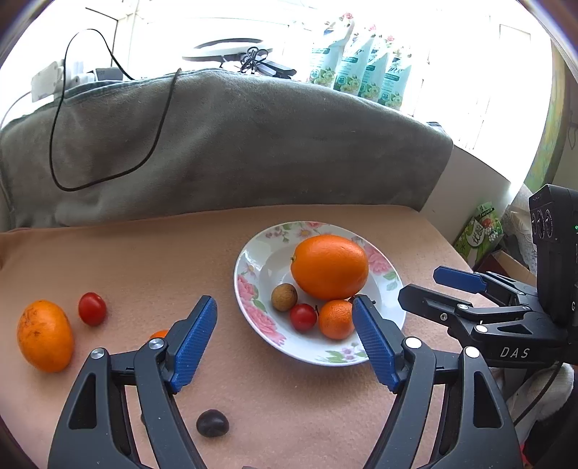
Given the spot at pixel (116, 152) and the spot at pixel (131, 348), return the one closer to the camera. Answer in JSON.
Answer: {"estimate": "spot at pixel (131, 348)"}
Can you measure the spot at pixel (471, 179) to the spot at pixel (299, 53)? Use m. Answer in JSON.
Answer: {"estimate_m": 0.548}
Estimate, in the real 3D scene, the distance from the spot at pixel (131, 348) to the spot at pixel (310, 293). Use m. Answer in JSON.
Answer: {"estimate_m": 0.177}
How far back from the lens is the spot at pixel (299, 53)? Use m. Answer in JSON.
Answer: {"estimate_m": 0.378}
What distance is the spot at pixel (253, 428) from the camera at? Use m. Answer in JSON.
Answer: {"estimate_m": 0.120}
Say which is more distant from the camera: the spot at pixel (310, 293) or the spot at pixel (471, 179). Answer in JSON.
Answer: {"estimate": "spot at pixel (471, 179)"}
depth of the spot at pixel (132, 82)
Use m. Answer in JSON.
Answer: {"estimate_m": 0.155}
